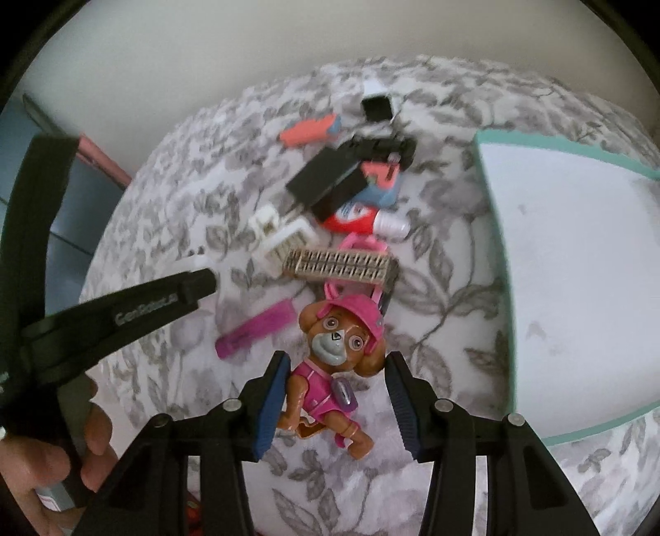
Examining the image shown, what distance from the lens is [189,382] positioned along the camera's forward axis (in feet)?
0.676

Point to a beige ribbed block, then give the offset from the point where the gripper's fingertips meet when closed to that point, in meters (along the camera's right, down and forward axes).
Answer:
(338, 266), offset (0.001, -0.052, 0.028)

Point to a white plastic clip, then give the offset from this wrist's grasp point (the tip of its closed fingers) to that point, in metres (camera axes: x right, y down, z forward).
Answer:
[280, 237], offset (-0.039, -0.074, 0.042)

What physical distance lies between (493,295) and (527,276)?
30 millimetres

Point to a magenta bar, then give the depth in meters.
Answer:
(255,327), 0.190 meters

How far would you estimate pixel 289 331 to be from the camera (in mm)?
189

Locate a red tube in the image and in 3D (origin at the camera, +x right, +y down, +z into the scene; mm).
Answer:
(354, 218), at (15, -53, 180)

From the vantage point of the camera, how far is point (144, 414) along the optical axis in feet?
0.711

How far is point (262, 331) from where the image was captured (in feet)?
0.618

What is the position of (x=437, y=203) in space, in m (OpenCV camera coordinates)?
(0.081, -0.069, 0.182)

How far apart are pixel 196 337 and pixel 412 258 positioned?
0.208 m

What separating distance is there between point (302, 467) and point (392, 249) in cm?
17.4

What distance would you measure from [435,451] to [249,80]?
0.722 meters

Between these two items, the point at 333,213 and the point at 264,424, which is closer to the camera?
the point at 264,424

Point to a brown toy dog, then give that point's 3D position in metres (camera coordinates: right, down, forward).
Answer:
[330,350], at (-0.002, 0.025, 0.104)

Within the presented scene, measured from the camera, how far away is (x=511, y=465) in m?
0.045

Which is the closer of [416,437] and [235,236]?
[416,437]

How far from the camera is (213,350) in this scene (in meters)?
0.208

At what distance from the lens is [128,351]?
263 millimetres

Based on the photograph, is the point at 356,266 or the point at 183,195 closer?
the point at 356,266

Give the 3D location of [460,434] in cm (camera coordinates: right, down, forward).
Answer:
(3.7, 4.2, 5.9)

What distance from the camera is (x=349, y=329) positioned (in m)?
0.108

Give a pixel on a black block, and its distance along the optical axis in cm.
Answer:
[326, 181], 16.6 cm
